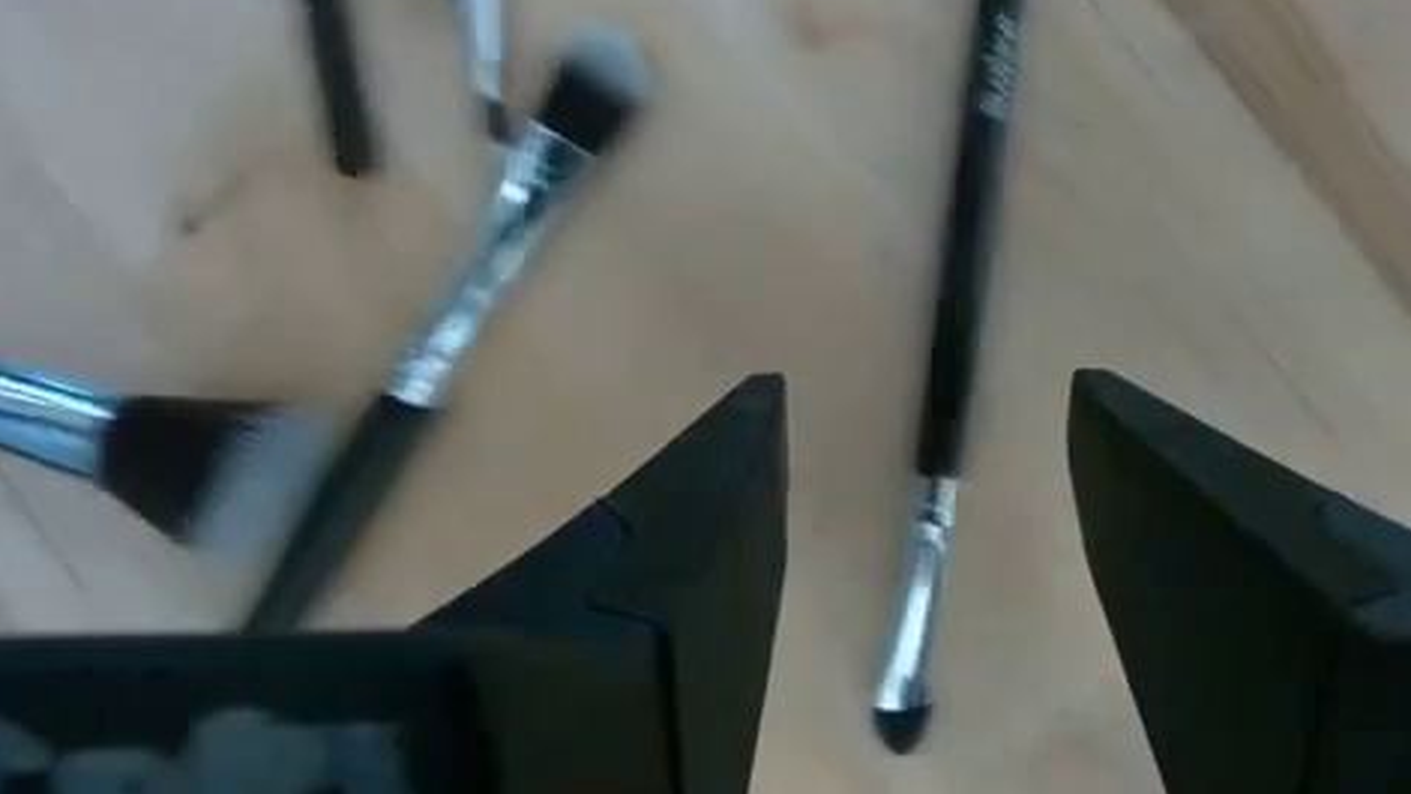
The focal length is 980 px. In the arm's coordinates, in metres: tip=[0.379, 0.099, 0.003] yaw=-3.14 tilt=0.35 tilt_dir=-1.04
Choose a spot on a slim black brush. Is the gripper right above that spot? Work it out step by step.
Slim black brush: pixel (972, 175)
Going straight down, the gripper lands at: (959, 402)
Gap right in the picture ≈ 0.001 m
Gap up in the picture ≈ 0.029 m
Picture right, in the arm's axes = (cos(yaw), sin(yaw)) = (cos(-3.14), sin(-3.14)) = (-1.000, -0.002)
Picture up, in the arm's axes = (-sin(yaw), cos(yaw)) = (0.002, -1.000)
Move = gap right × picture right + gap up × picture up = 0.001 × (-1.000, -0.002) + 0.029 × (0.002, -1.000) = (-0.001, -0.029) m
New position = tip + move = (0.379, 0.099) + (-0.001, -0.029) = (0.378, 0.070) m
Distance to move = √((-0.001)² + (-0.029)²) = 0.029 m
Lined up (within 0.02 m)? 0.029 ≥ 0.02, so no
